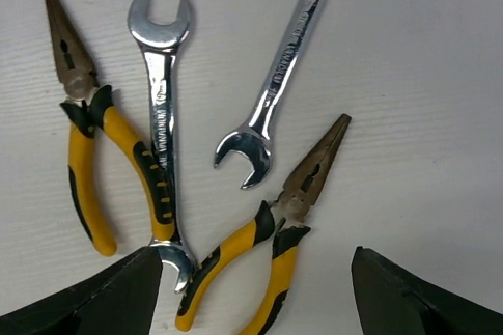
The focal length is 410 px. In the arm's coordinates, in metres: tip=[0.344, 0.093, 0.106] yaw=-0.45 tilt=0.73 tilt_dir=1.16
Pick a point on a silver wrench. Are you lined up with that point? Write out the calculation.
Silver wrench: pixel (249, 139)
Spot straight below the gripper: (262, 215)
Error right in the picture ≈ -0.008 m
Error up in the picture ≈ 0.044 m
Picture right, in the arm's axes = (cos(yaw), sin(yaw)) = (cos(-0.45), sin(-0.45)) = (0.900, -0.435)
Picture up, in the arm's axes = (-sin(yaw), cos(yaw)) = (0.435, 0.900)
Move = error right * picture right + error up * picture up = -0.008 * (0.900, -0.435) + 0.044 * (0.435, 0.900) = (0.012, 0.043) m
Goal = tip + move = (0.344, 0.093) + (0.012, 0.043) = (0.356, 0.136) m
Length of the move = sqrt(0.012^2 + 0.043^2) = 0.045 m
Lined up (within 0.02 m)? 0.045 >= 0.02, so no
